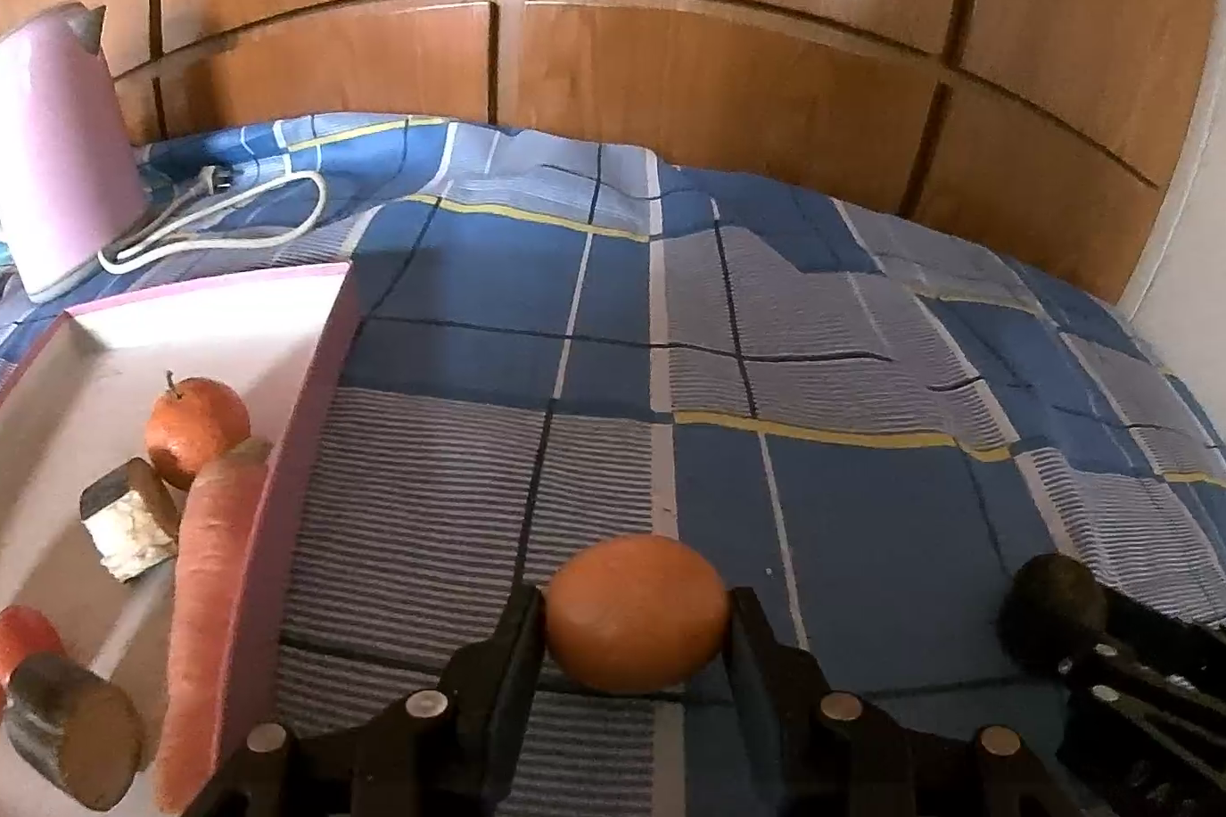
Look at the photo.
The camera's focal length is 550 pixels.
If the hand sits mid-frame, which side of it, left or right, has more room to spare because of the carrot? right
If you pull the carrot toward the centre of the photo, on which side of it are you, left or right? right
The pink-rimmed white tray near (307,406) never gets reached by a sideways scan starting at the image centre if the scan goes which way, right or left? right
